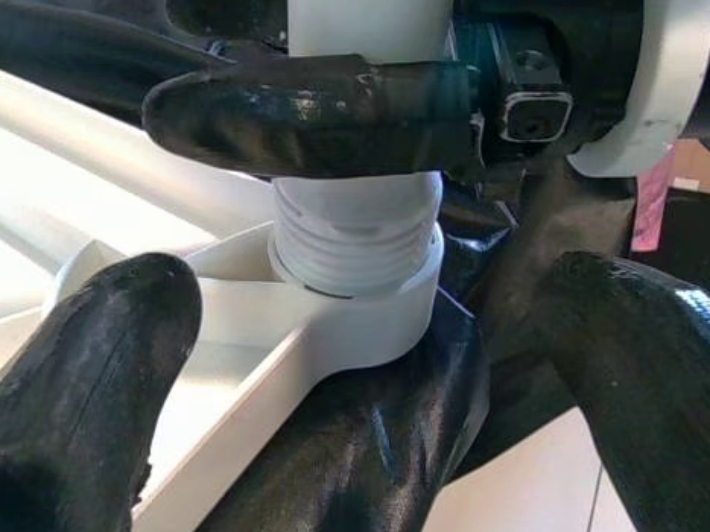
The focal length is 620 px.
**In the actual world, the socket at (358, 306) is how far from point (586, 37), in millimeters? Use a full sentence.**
Measured point to point, the socket at (358, 306) and point (586, 37) are 103 millimeters apart.

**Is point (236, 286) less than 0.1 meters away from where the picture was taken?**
No.

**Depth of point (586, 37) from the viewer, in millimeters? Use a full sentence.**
Point (586, 37) sits 123 millimeters from the camera.

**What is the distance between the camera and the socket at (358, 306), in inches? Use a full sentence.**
From the lens, the socket at (358, 306) is about 7.7 inches away.

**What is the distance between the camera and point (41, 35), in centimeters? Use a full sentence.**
Point (41, 35) sits 34.0 centimeters from the camera.

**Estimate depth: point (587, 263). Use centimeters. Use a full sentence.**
The distance from the camera to point (587, 263) is 9.2 centimeters.

